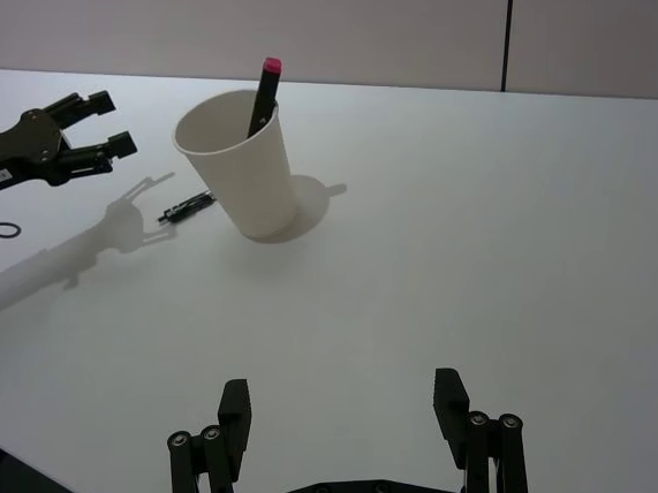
Q: Which of these is closer to the viewer: the point at 205,175 or the point at 20,265?
A: The point at 205,175 is nearer.
Q: The point at 158,224 and the point at 20,265: distance?
A: Straight line: 15.8 centimetres.
Q: For this image, determine the depth of the point at 1,207.
A: Looks like 56.3 centimetres.
Q: depth from camera for the point at 278,487
A: 28.8 centimetres.
